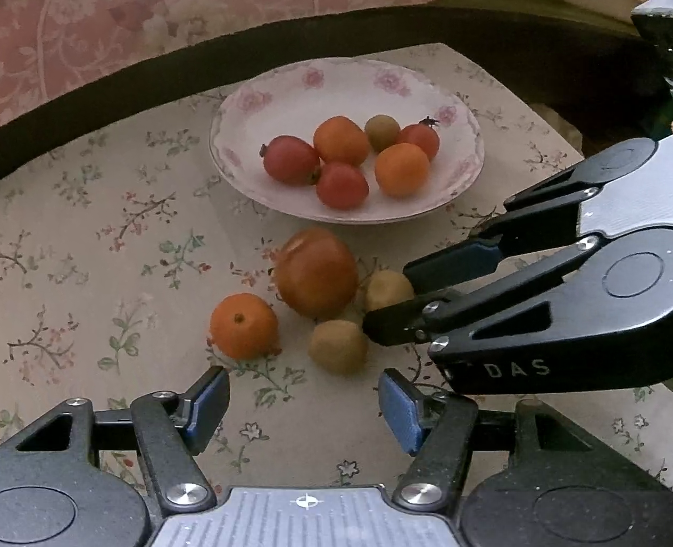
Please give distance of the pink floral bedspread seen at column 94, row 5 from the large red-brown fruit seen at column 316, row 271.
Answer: Around 11.2 inches
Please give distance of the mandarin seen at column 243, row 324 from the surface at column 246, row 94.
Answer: Around 7.5 inches
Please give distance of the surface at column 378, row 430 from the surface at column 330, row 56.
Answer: Around 13.2 inches
